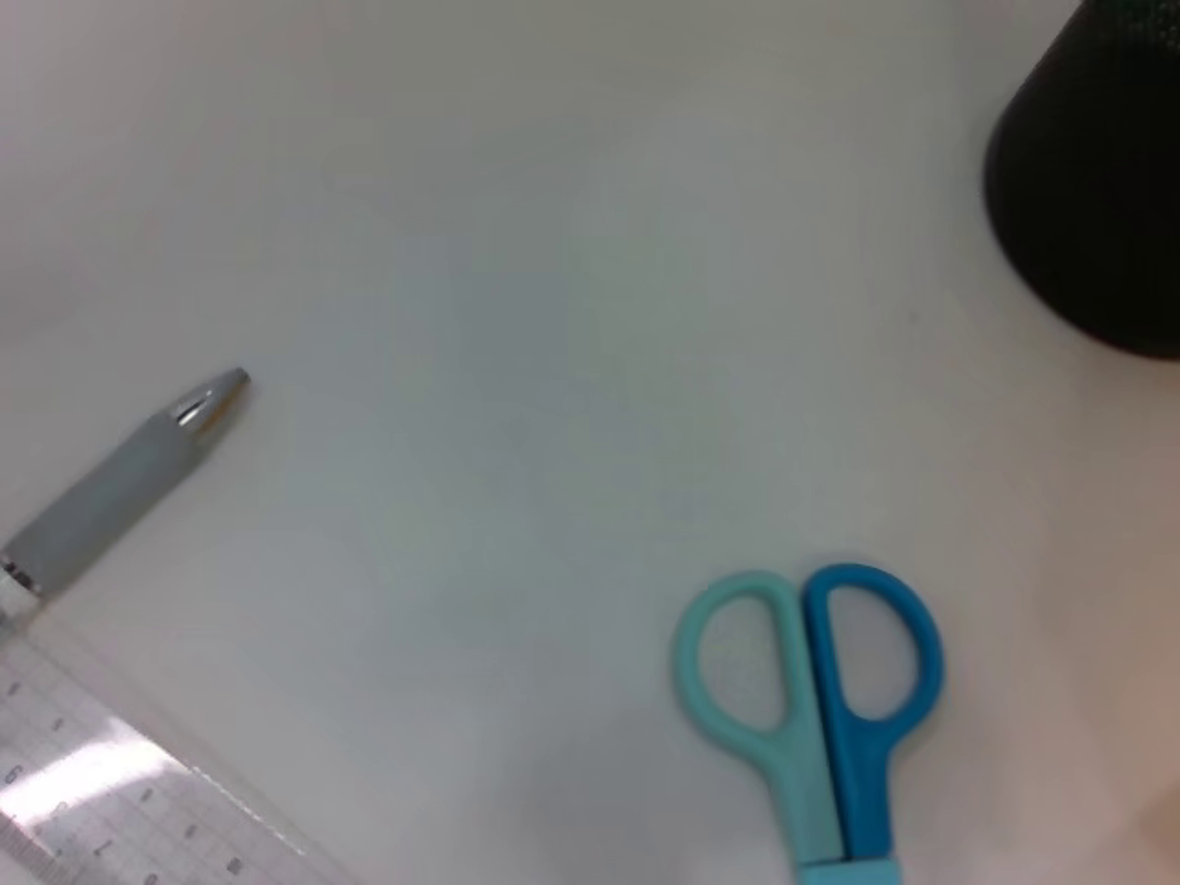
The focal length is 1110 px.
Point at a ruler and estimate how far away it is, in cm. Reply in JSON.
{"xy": [100, 806], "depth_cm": 19.7}
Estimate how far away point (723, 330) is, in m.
0.241
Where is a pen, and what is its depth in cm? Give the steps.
Position in the image: (47, 554)
Opposite edges: (94, 469), (137, 516)
Apparent span = sqrt((137 - 94)**2 + (516 - 469)**2) = 64 px
Physical span ~ 1.2 cm
Distance = focal length * physical span / apparent span = 1110 * 1.2 / 64 = 20.8 cm
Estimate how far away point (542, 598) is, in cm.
21.8
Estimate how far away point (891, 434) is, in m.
0.236
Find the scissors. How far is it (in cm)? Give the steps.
Position in the image: (821, 760)
Opposite edges: (696, 724), (919, 724)
Apparent span = 919 - 696 = 223 px
Physical span ~ 4.2 cm
Distance = focal length * physical span / apparent span = 1110 * 4.2 / 223 = 20.9 cm
